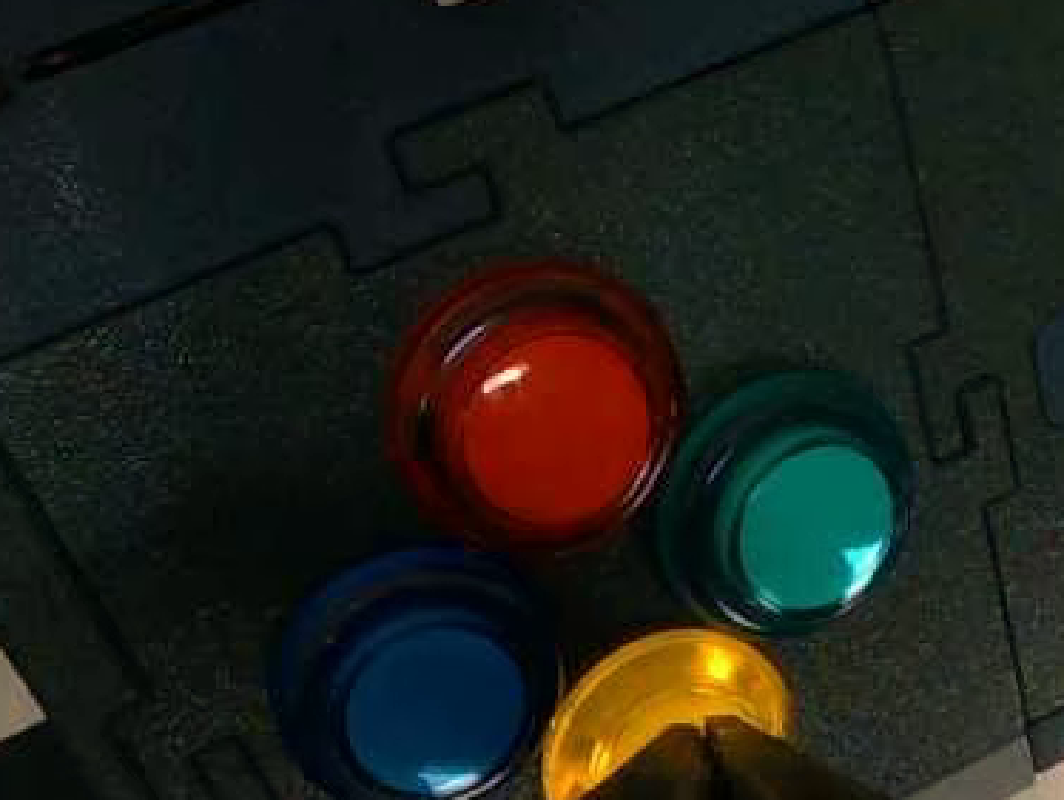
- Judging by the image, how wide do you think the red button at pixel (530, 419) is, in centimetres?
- about 3.1 cm
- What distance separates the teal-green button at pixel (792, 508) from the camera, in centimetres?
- about 13.7 cm
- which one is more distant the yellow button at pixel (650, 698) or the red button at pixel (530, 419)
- the yellow button
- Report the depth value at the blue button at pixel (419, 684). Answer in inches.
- about 5.1 in
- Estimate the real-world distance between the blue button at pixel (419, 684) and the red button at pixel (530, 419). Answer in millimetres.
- about 31 mm
